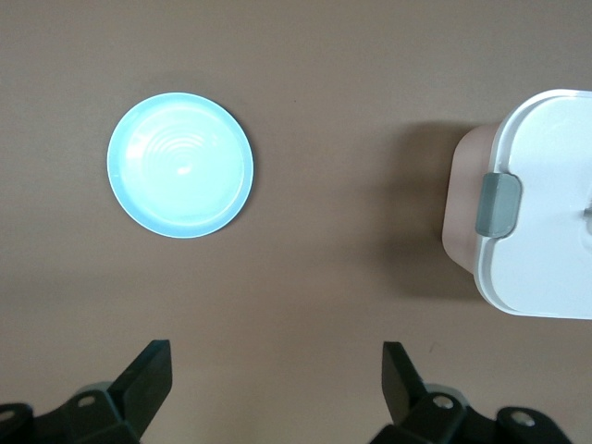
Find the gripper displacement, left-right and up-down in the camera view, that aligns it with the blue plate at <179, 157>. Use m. 0.15 m to the left and 0.12 m up
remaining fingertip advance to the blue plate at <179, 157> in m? ~0.32 m
